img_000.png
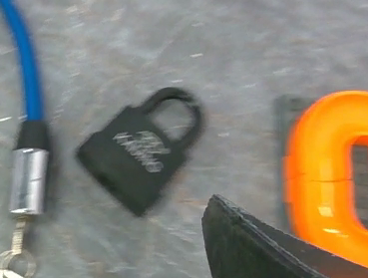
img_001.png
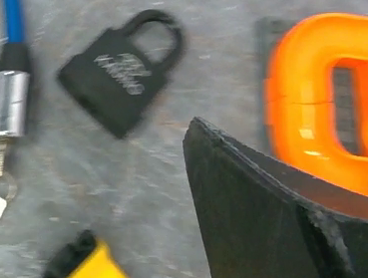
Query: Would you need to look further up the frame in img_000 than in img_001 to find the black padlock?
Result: no
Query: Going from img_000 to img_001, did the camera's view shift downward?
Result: yes
